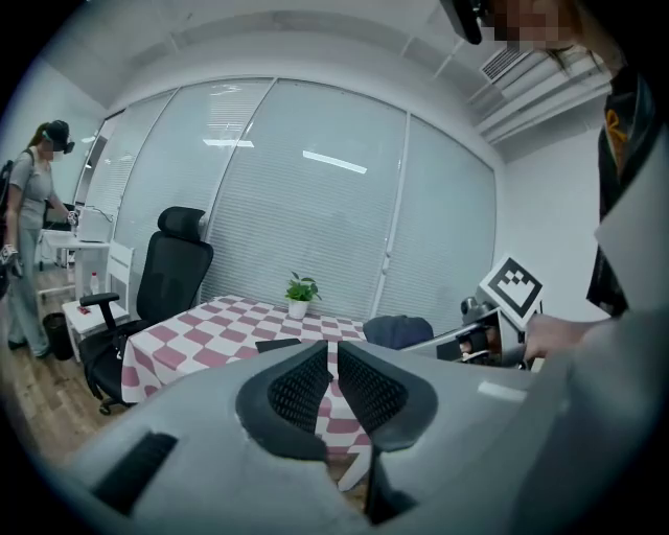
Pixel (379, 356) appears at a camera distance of 79 mm.
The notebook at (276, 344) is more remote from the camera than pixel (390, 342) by 282 mm.
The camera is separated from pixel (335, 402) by 295 mm.
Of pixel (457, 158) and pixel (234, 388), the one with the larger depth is pixel (457, 158).
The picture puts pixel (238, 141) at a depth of 786 mm.
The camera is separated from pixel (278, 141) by 833 mm.
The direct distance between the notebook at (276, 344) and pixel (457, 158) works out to 1842 mm.
